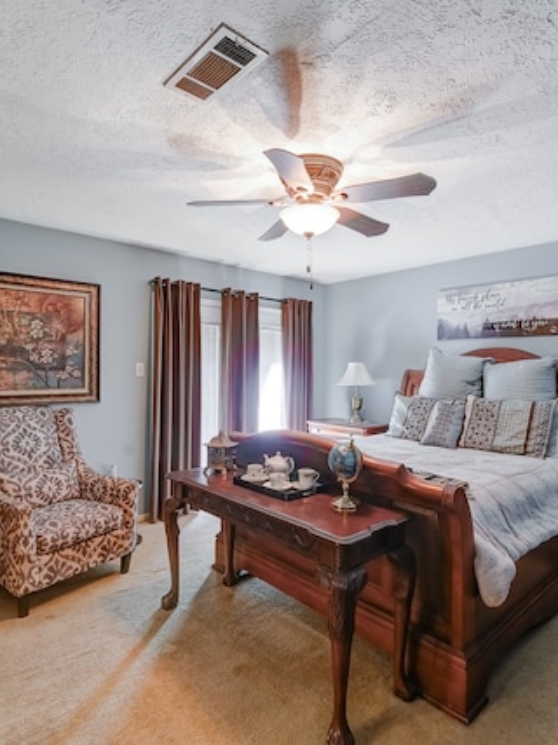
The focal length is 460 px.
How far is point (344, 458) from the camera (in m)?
1.926
